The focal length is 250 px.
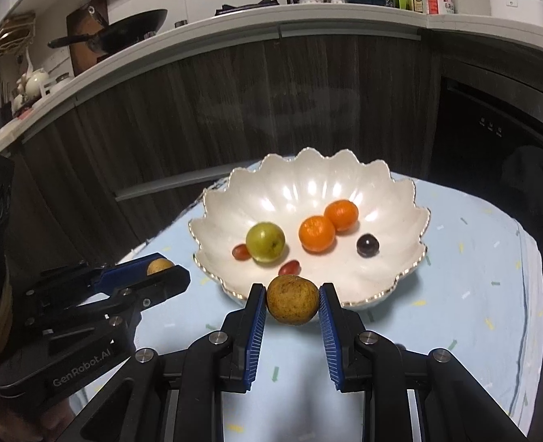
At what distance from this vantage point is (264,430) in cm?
16.1

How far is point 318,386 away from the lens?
189 millimetres

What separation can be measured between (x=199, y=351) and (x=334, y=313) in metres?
0.053

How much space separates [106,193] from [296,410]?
80.4 centimetres

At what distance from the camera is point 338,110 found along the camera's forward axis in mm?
564

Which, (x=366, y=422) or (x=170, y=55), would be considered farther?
(x=170, y=55)

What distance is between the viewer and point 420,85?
1.647 feet

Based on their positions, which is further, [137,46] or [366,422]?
[137,46]

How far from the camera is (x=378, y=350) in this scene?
0.218 feet

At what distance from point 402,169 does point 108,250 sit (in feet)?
3.665

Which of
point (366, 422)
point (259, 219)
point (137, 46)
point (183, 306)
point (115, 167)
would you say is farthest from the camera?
point (115, 167)

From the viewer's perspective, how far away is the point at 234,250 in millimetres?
304

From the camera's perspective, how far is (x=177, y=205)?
735 millimetres

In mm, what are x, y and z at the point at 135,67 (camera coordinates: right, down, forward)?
(-345, -375, 461)

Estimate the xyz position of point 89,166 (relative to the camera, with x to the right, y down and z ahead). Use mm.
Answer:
(-574, -168, 616)

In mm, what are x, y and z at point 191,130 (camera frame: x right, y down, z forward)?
(-209, -230, 590)

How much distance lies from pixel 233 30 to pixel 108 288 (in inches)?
21.42

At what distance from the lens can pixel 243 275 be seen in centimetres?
29.2

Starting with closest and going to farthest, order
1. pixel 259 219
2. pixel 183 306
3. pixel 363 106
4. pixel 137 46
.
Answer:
pixel 183 306
pixel 259 219
pixel 137 46
pixel 363 106

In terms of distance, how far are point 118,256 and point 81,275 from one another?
892 mm

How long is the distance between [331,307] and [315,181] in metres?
0.313

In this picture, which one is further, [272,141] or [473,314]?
[272,141]

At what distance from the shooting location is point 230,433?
16.1 cm
